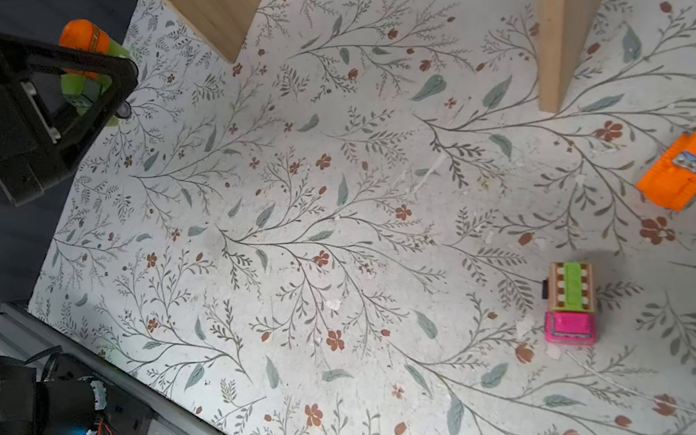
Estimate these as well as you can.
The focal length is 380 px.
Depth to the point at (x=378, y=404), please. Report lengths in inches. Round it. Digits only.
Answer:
12
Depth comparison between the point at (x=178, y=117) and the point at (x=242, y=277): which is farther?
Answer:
point at (x=178, y=117)
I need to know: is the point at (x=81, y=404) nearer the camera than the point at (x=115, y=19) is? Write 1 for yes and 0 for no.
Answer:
1
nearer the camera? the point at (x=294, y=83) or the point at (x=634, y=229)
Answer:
point at (x=634, y=229)
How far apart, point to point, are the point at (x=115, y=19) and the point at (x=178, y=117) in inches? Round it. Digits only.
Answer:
13
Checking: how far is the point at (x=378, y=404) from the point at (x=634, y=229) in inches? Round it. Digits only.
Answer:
9
